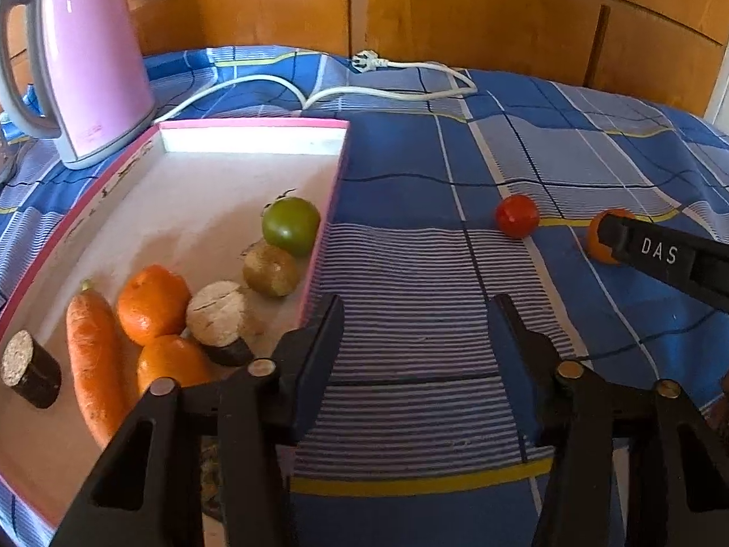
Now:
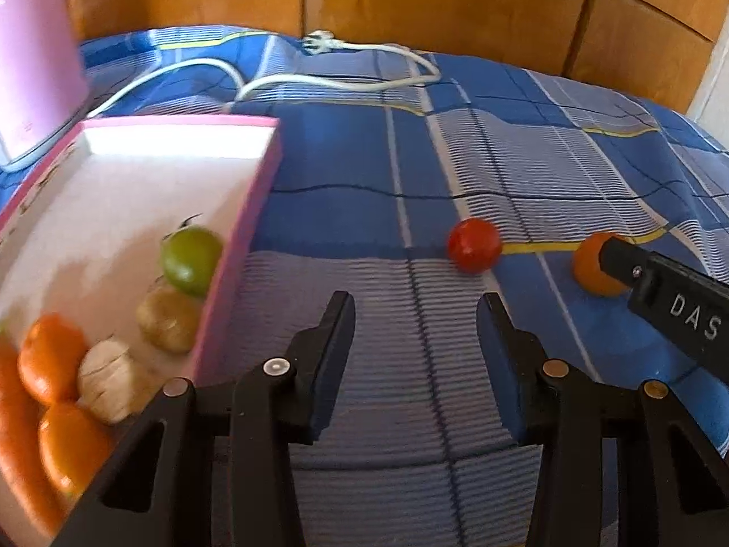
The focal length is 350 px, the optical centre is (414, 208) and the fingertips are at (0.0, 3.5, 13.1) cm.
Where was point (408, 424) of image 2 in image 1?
[473, 346]
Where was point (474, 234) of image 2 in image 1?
[517, 206]
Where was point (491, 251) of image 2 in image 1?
[531, 221]
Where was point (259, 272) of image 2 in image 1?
[342, 238]
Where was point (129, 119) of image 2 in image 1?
[206, 121]
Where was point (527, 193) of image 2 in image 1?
[557, 182]
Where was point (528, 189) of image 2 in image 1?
[558, 178]
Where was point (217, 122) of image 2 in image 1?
[294, 124]
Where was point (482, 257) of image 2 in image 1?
[524, 225]
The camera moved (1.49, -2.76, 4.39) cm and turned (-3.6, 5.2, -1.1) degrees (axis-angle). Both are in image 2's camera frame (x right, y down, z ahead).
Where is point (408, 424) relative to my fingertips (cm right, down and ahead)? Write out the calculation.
Same point in image 1: (473, 346)
Lens distortion: too large to triangulate
Estimated depth ≈ 11.7 cm
Right of the camera ≈ -0.2 cm
Down from the camera ≈ 8.3 cm
Offset = (right, down, depth) − fingertips = (-0.2, 8.3, 11.7) − (0.0, 3.5, 13.1) = (-0.2, 4.8, -1.4) cm
If I closed now, would that point be between the fingertips? no
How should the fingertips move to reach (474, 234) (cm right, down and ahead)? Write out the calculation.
Same point in image 1: (517, 206)
Lens distortion: small
Without the rotation = (517, 206) rotated by (3.6, -5.2, 1.1) degrees = (484, 186)
Shift in y = 186 − 234 = -48 px
Pixels from centre = 186 − 208 = -22 px
Depth = (focal length × move down − pixels from centre × move ahead) ÷ shift = (350 × (-2.76) − (-22) × 4.39) ÷ (-48) = (-966 − (-96.58)) ÷ (-48) = -869.42 ÷ (-48) = 18.1 cm
Right of the camera = (x − centre x) × depth ÷ focal length = (474 − 414) × 18.1 ÷ 350 = 3.1 cm
Down from the camera = (y − centre y) × depth ÷ focal length = (234 − 208) × 18.1 ÷ 350 = 1.3 cm
Offset = (right, down, depth) − fingertips = (3.1, 1.3, 18.1) − (0.0, 3.5, 13.1) = (3.1, -2.2, 5.0) cm
If I closed now, would that point be between the fingertips? no
